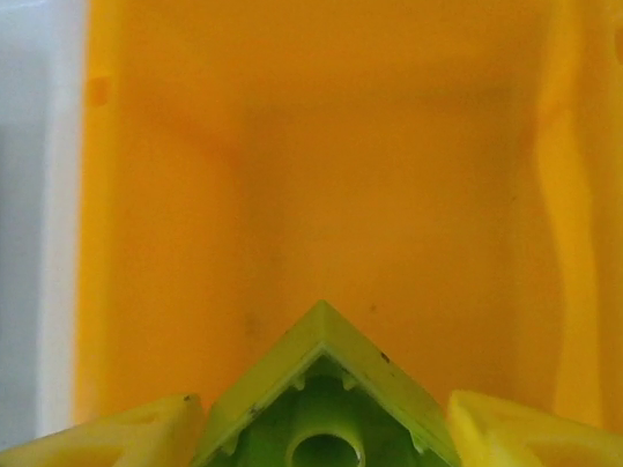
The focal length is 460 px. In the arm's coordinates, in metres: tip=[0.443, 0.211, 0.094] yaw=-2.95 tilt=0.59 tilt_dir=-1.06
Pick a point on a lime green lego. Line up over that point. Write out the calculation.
Lime green lego: pixel (325, 423)
Going straight down, the gripper lands at: (324, 416)
Error right in the image ≈ 0.003 m
Error up in the image ≈ 0.003 m
Image right, in the arm's axes = (cos(yaw), sin(yaw)) = (cos(-2.95), sin(-2.95)) = (-0.982, -0.190)
Image up, in the arm's axes = (-sin(yaw), cos(yaw)) = (0.190, -0.982)
Move = error right · image right + error up · image up = 0.003 · (-0.982, -0.190) + 0.003 · (0.190, -0.982) = (-0.002, -0.004) m
Target = tip + move = (0.443, 0.211) + (-0.002, -0.004) = (0.441, 0.207) m
Distance to move = √((-0.002)² + (-0.004)²) = 0.004 m
Lined up before the move (within 0.02 m)? 0.004 < 0.02, so yes
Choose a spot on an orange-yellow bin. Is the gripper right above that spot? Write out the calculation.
Orange-yellow bin: pixel (346, 186)
Going straight down, the gripper lands at: (324, 416)
Error right in the image ≈ -0.006 m (measured parallel to the ground, though from here the point appears right of the landing spot)
Error up in the image ≈ 0.064 m
Image right, in the arm's axes = (cos(yaw), sin(yaw)) = (cos(-2.95), sin(-2.95)) = (-0.982, -0.190)
Image up, in the arm's axes = (-sin(yaw), cos(yaw)) = (0.190, -0.982)
Move = error right · image right + error up · image up = -0.006 · (-0.982, -0.190) + 0.064 · (0.190, -0.982) = (0.018, -0.062) m
Target = tip + move = (0.443, 0.211) + (0.018, -0.062) = (0.461, 0.149) m
Distance to move = √(0.018² + (-0.062)²) = 0.065 m
Lined up (within 0.02 m)? 0.065 ≥ 0.02, so no
